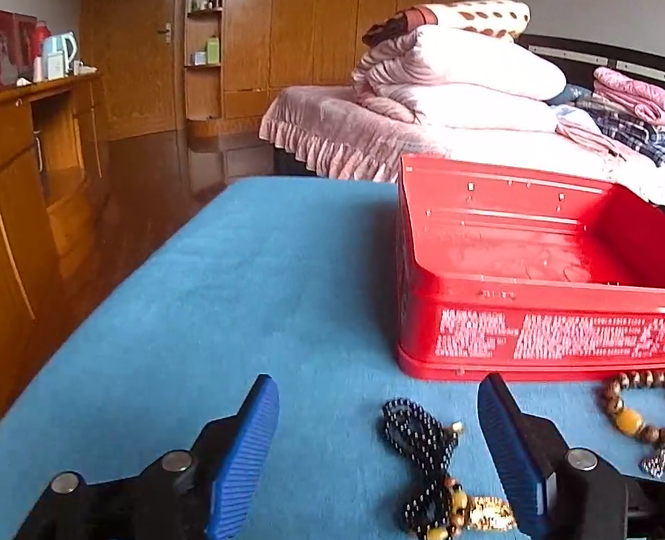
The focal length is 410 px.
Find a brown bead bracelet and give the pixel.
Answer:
(654, 407)

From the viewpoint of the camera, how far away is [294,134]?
6.223ft

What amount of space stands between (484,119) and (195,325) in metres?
1.18

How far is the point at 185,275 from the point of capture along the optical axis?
30.7 cm

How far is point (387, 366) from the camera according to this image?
0.22 metres

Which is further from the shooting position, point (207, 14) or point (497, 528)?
point (207, 14)

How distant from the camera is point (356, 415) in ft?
0.64

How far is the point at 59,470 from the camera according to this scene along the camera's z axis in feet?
0.49

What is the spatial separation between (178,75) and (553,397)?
3.82m

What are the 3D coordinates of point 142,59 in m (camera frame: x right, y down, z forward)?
(-1.762, -1.873, 3.024)

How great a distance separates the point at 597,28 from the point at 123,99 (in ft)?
12.86

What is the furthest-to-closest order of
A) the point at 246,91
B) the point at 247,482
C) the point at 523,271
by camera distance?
the point at 246,91 > the point at 523,271 > the point at 247,482

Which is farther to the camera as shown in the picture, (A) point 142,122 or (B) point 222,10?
(A) point 142,122

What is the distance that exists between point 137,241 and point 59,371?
4.997 ft

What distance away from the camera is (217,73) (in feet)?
10.17

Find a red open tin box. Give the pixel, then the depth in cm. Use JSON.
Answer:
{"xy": [564, 348], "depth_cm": 19.2}

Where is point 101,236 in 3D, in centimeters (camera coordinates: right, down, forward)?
(-103.6, -14.8, 160.2)

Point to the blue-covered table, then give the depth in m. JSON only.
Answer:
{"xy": [246, 288], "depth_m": 0.292}

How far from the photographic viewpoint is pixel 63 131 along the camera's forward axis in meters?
1.43

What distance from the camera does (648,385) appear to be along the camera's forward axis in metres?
0.19

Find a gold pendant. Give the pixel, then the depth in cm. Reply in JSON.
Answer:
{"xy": [422, 434], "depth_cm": 17.1}
